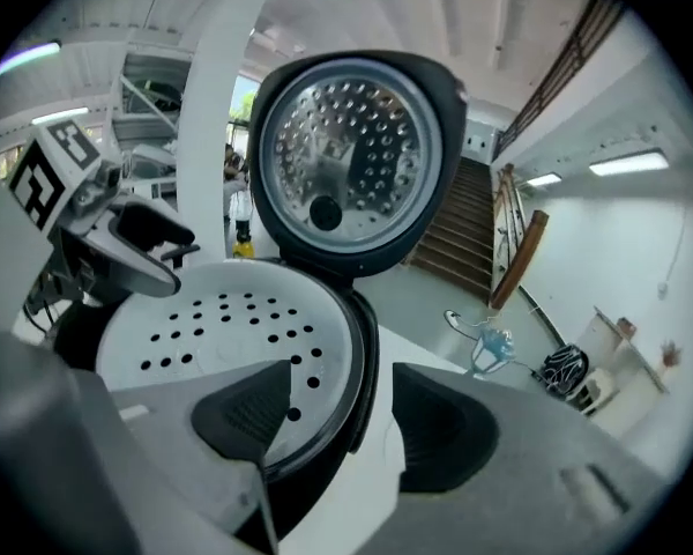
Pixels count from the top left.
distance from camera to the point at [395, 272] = 210 centimeters.
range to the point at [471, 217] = 271 centimeters.
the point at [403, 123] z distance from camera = 13 centimeters.
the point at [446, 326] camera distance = 142 centimeters.
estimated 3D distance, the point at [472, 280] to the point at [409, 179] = 259 centimeters.
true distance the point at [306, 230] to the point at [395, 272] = 198 centimeters.
